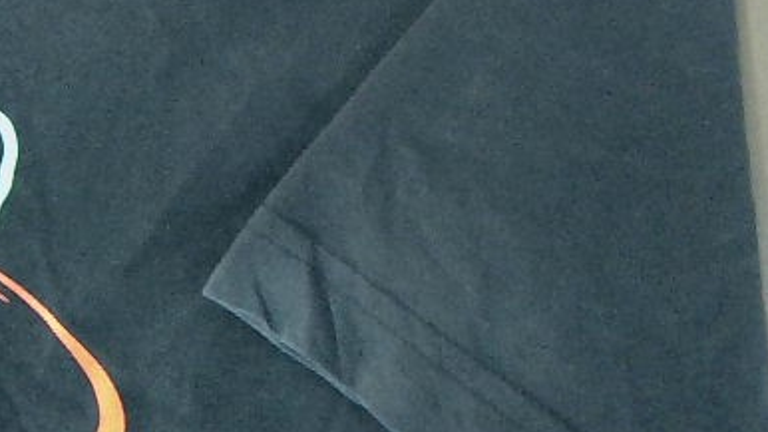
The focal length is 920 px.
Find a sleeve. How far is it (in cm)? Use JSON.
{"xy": [504, 249], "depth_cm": 20.5}
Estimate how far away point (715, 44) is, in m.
0.21
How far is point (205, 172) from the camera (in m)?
0.23
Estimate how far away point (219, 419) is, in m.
0.22
